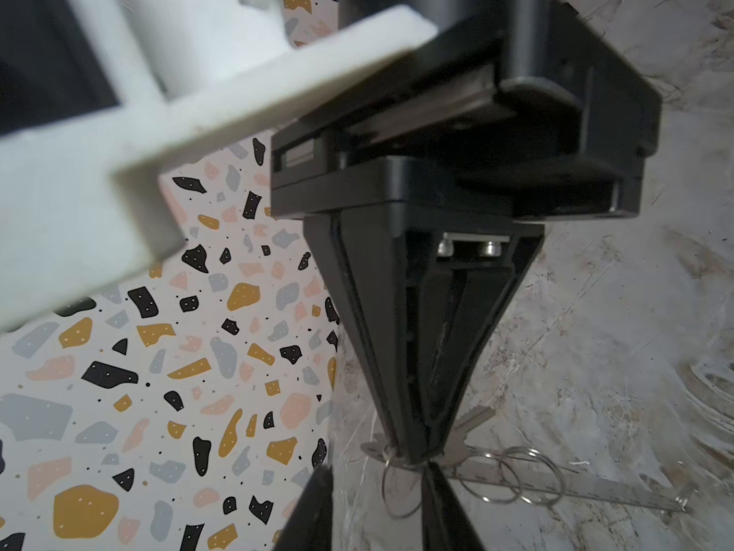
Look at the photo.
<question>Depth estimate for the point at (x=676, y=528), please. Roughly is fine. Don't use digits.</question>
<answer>Twenty-seven centimetres</answer>
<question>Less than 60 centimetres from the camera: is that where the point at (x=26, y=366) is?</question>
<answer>Yes</answer>
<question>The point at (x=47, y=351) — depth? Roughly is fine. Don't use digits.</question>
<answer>Forty-three centimetres</answer>
